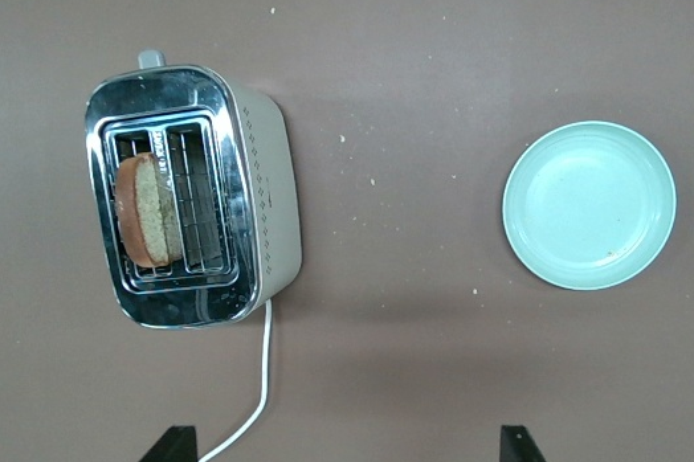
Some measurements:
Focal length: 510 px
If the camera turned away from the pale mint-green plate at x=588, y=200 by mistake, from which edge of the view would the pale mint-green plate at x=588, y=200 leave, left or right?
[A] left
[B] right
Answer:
[B] right
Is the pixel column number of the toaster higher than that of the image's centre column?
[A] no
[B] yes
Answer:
[A] no
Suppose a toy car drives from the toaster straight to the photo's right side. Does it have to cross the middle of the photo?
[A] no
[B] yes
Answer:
[B] yes
